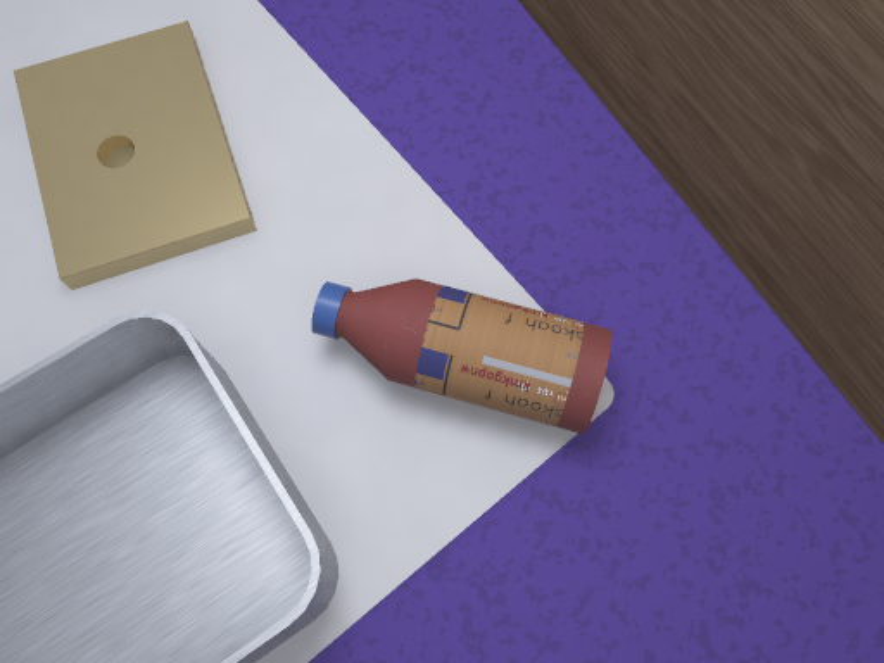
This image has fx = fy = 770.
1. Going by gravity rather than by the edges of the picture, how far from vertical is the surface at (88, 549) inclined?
about 90°
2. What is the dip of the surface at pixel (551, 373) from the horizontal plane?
about 22°
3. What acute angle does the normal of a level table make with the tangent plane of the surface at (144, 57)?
about 90°
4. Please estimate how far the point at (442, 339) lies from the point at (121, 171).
about 0.23 metres
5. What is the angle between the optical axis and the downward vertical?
about 19°
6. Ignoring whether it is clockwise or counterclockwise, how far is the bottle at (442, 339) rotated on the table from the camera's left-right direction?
about 16°
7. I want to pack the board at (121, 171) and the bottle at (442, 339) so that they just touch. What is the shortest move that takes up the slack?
about 0.07 metres
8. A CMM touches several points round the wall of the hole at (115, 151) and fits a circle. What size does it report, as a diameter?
about 0.02 metres
